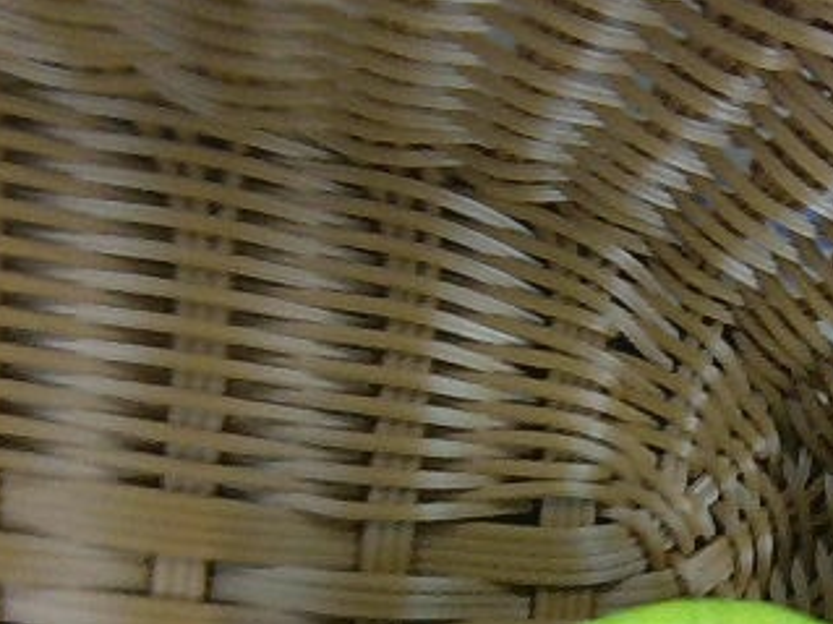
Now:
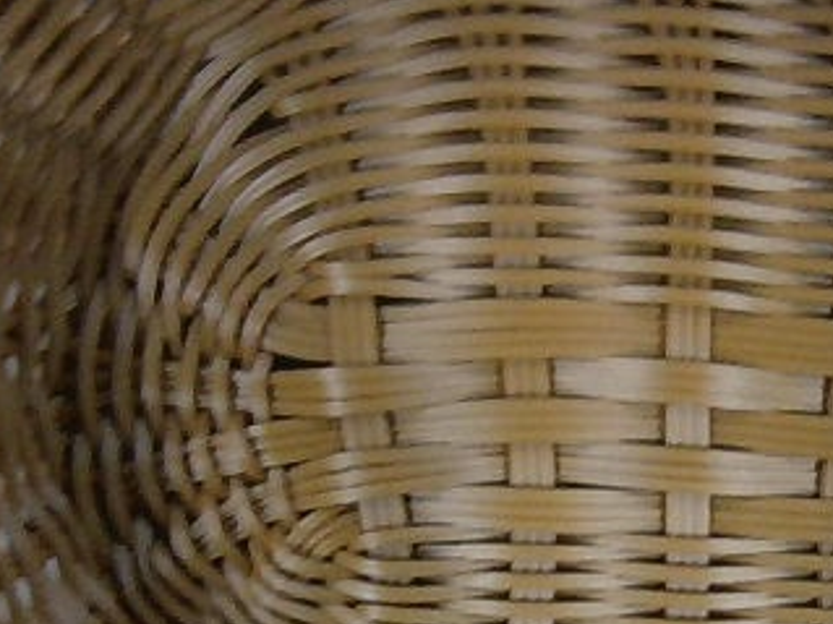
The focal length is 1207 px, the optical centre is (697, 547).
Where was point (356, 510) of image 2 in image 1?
out of view
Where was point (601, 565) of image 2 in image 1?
out of view
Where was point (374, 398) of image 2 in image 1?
out of view
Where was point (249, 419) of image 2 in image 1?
out of view
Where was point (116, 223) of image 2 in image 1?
out of view
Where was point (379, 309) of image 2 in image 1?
out of view
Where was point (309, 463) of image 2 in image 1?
out of view
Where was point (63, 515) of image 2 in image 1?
out of view
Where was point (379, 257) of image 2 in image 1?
out of view
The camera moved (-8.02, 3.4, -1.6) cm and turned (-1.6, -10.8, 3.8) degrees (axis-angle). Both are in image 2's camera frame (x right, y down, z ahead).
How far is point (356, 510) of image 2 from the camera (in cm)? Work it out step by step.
Same point in image 1: out of view, so can't triangulate
Depth by eye: about 23.5 cm
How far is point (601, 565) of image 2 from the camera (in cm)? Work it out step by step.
Same point in image 1: out of view, so can't triangulate
Depth by eye: about 24.2 cm
